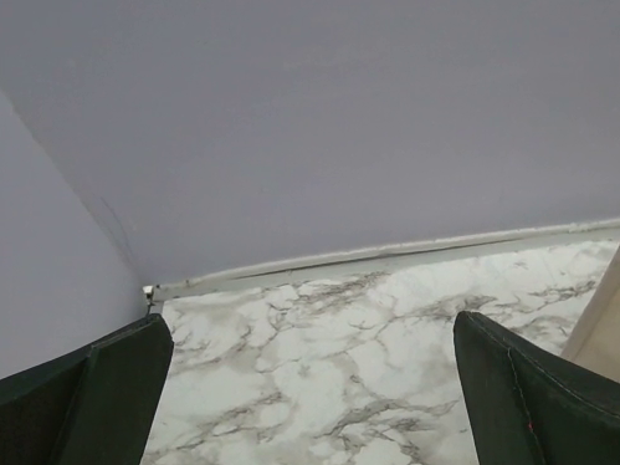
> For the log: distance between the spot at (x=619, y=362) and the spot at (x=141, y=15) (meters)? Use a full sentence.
The direct distance between the spot at (x=619, y=362) and the spot at (x=141, y=15) works out to 0.503 m.
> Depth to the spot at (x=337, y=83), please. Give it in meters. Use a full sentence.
Along the camera's viewing axis, the spot at (x=337, y=83) is 0.513 m out.
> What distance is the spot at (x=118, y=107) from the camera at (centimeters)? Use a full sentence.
The camera is separated from the spot at (x=118, y=107) by 52.4 cm.
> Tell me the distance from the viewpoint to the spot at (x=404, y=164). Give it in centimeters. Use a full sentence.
Seen from the camera, the spot at (x=404, y=164) lies at a depth of 58.9 cm.
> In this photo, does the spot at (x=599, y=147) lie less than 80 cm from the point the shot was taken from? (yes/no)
yes
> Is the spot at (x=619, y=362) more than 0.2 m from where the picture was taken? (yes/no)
yes
